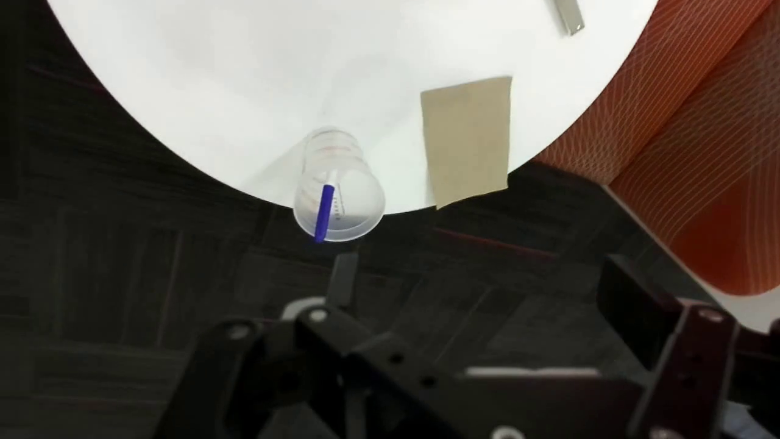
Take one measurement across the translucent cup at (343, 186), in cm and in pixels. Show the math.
True span ≈ 8.3 cm
Opposite edges: (300, 178), (384, 194)
Span in the image = √((384 - 300)² + (194 - 178)²) = 86 px
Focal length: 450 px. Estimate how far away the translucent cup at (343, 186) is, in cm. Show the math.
Distance = focal length · true span / span in the image = 450 · 8.3 / 86 = 43.4 cm
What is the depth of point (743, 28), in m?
0.883
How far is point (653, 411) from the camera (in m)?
0.074
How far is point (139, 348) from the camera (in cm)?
175.2
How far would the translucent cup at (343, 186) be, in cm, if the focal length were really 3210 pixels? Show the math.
Distance = focal length · true span / span in the image = 3210 · 8.3 / 86 = 309.8 cm
